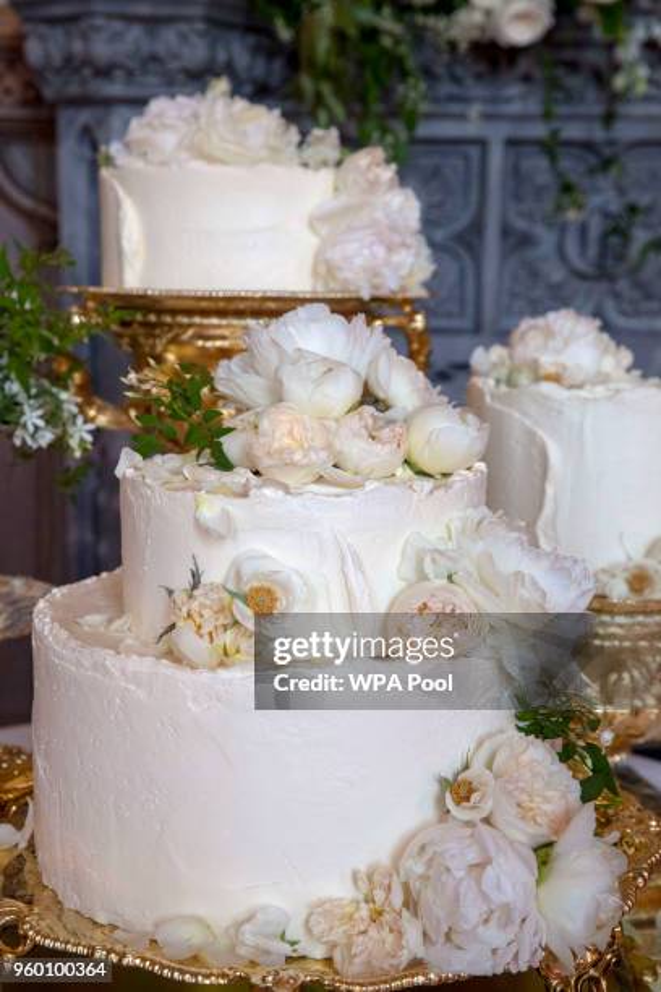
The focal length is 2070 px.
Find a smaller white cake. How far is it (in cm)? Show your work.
Pixel: (251, 206)
Edge pixels: (99, 177), (423, 239)
Size in the image = sqrt((423 - 99)^2 + (239 - 177)^2) = 330 px
Real size: about 34.5 cm
Depth = focal length * real size / size in the image = 2070 * 34.5 / 330 = 216.4 cm
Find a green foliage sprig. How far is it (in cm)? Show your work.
Pixel: (179, 414)
Edge pixels: (133, 372), (232, 467)
Size in the image = sqrt((232 - 133)^2 + (467 - 372)^2) = 137 px
Real size: about 10.4 cm
Depth = focal length * real size / size in the image = 2070 * 10.4 / 137 = 157.1 cm
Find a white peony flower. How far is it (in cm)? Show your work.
Pixel: (498, 566)
Edge pixels: (407, 542), (593, 592)
Size in the image = sqrt((593 - 407)^2 + (592 - 542)^2) = 193 px
Real size: about 14.0 cm
Depth = focal length * real size / size in the image = 2070 * 14.0 / 193 = 150.2 cm
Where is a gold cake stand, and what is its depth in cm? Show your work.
Pixel: (214, 328)
Edge pixels: (75, 318), (422, 312)
Size in the image = sqrt((422 - 75)^2 + (318 - 312)^2) = 347 px
Real size: about 35.8 cm
Depth = focal length * real size / size in the image = 2070 * 35.8 / 347 = 213.6 cm
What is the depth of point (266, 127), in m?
2.16
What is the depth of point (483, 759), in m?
1.51
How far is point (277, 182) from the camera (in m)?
2.16
